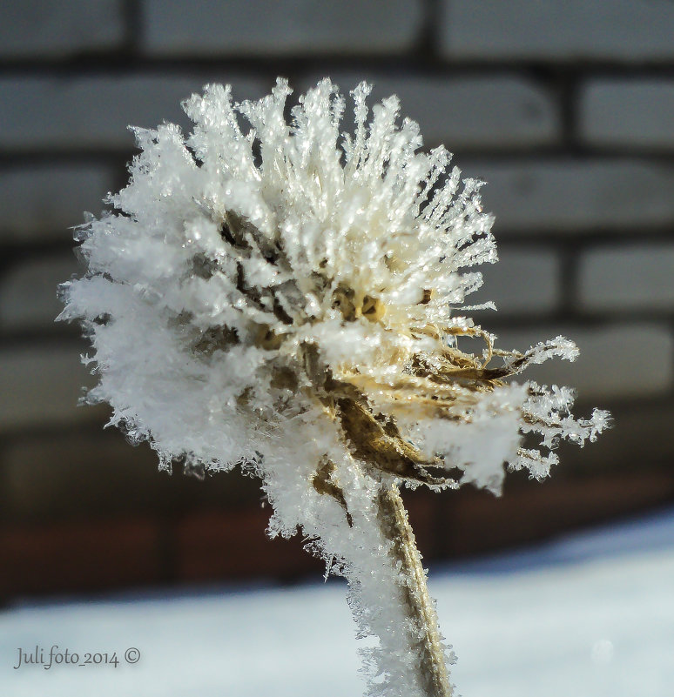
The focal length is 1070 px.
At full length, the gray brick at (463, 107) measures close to 235 mm.
